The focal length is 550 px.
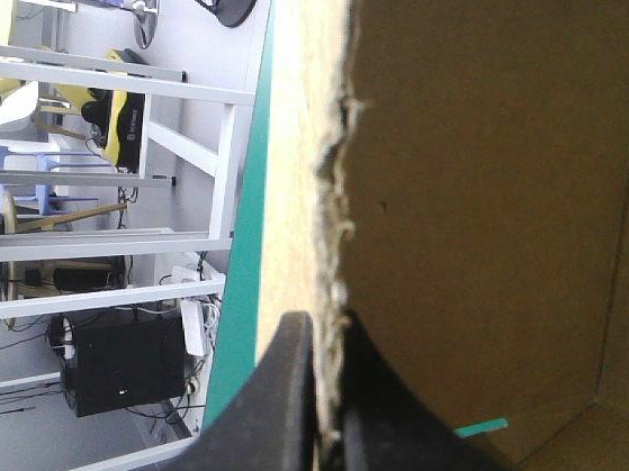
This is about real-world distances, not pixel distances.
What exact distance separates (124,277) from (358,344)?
342.8cm

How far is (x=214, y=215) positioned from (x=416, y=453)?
2.06 metres

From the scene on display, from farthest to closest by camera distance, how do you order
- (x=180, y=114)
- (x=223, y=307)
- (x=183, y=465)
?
(x=180, y=114)
(x=223, y=307)
(x=183, y=465)

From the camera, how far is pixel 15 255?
1670 mm

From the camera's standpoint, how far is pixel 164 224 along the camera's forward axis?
2900mm

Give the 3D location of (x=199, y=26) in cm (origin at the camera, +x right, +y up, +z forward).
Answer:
(-54.6, 99.9, 261.2)

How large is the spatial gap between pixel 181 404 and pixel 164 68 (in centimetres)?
173.1

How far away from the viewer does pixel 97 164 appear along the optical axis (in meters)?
3.23

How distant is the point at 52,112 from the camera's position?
340.9cm

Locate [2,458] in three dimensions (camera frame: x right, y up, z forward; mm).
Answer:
(-1296, -925, 2393)

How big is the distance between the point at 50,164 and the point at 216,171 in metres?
1.67

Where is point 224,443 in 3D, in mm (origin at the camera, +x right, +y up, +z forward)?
(-11, -26, 73)

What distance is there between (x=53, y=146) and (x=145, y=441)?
1903 mm

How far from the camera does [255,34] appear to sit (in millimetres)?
2164

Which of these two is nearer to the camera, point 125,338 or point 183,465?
point 183,465

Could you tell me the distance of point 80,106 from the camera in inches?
122.67

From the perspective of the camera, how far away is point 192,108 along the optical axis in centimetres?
256.9

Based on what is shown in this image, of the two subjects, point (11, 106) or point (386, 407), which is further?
point (11, 106)

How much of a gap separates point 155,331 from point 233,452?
2.30m

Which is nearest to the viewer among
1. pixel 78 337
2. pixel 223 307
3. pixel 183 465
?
pixel 183 465

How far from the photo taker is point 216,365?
0.61m

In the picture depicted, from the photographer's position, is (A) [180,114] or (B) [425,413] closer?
(B) [425,413]

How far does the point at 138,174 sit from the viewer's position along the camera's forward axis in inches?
113.69
